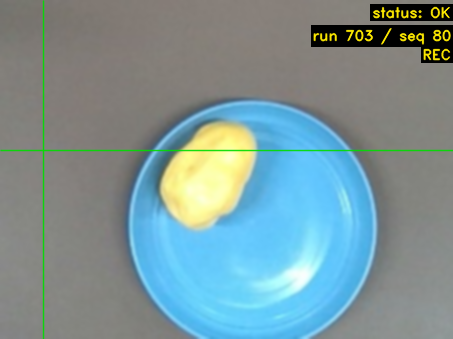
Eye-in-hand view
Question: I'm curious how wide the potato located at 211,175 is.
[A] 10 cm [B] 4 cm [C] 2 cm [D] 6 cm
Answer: D

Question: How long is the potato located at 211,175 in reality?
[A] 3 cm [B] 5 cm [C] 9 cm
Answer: C

